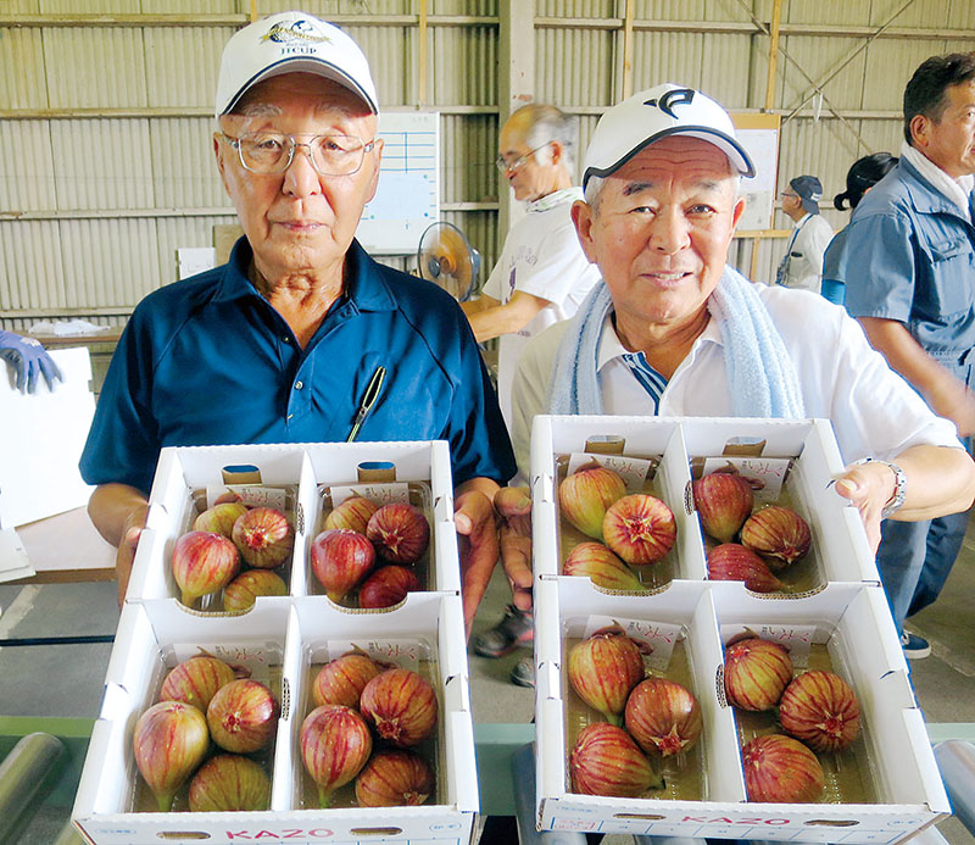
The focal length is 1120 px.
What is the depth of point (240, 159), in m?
1.091
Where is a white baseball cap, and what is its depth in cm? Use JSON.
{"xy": [659, 124], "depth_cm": 104.9}
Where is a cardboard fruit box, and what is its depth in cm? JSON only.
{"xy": [722, 811], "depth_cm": 78.2}
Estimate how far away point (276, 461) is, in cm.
99.1
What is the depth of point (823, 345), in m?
1.163
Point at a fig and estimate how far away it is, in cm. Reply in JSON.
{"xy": [170, 748], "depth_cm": 81.7}
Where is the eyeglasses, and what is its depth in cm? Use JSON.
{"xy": [316, 150], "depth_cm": 109.4}
